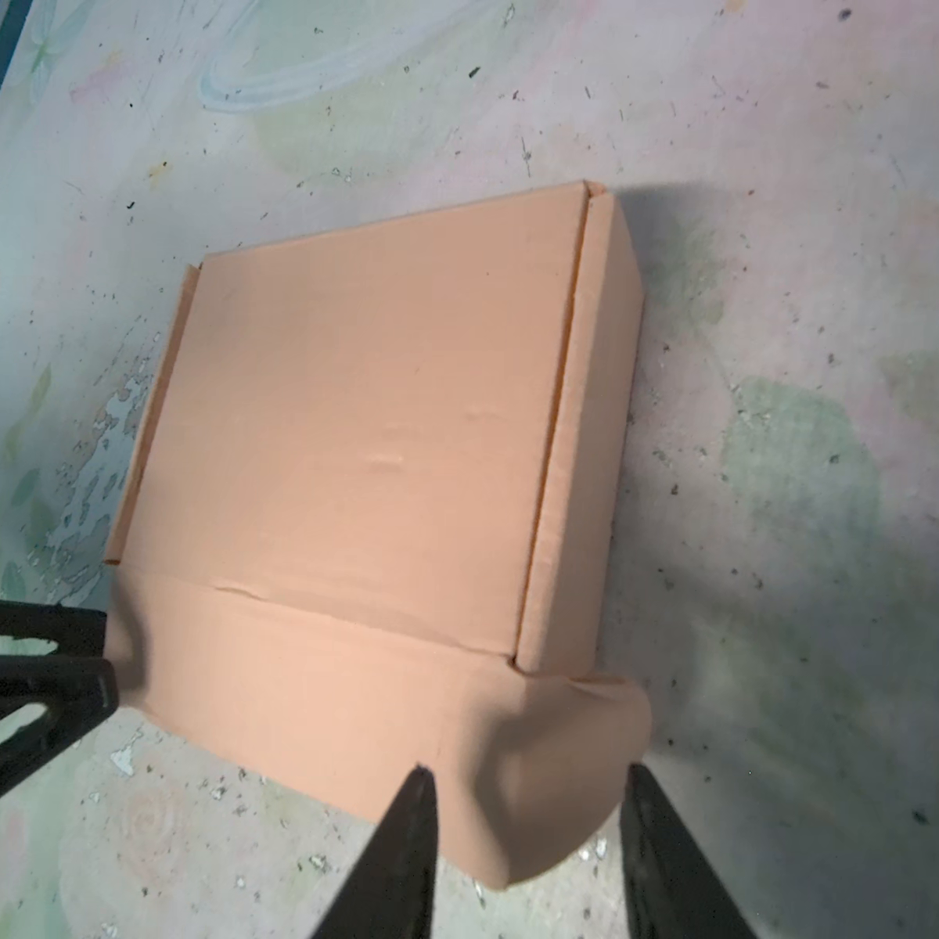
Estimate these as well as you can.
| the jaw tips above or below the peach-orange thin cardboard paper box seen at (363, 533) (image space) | below |
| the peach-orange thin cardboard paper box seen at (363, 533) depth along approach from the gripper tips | 5 cm |
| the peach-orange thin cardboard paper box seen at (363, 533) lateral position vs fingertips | 4 cm to the left |
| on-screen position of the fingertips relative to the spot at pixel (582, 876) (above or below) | above |
